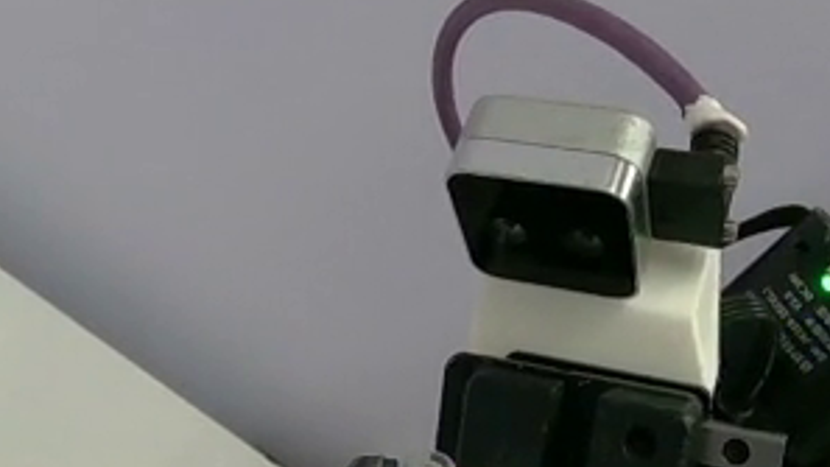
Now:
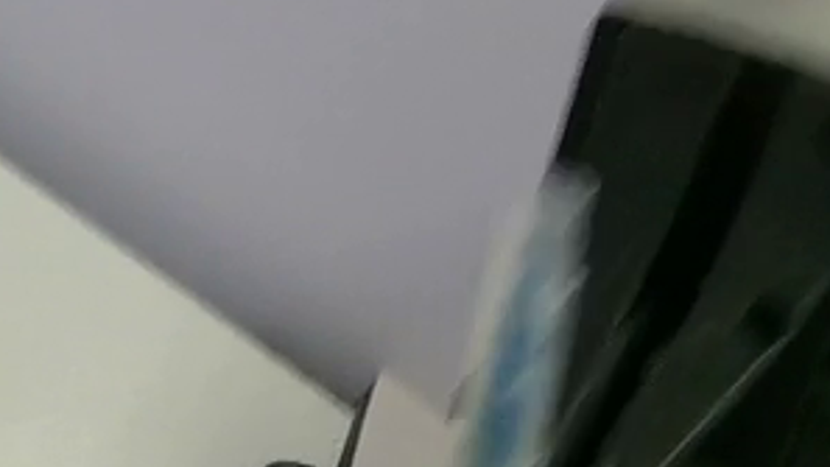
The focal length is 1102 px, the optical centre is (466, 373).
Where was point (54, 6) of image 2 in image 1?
[67, 133]
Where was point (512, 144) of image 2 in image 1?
hidden
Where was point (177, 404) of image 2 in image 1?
out of view
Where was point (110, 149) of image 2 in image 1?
[117, 265]
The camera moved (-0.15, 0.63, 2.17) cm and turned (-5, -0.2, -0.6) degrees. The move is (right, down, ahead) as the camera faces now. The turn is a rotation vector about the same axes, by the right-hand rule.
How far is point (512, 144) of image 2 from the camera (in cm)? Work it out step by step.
Same point in image 1: hidden, so can't triangulate
Estimated depth ≈ 70.3 cm
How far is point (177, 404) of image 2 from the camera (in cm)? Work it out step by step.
Same point in image 1: out of view, so can't triangulate
Estimated depth ≈ 65.6 cm
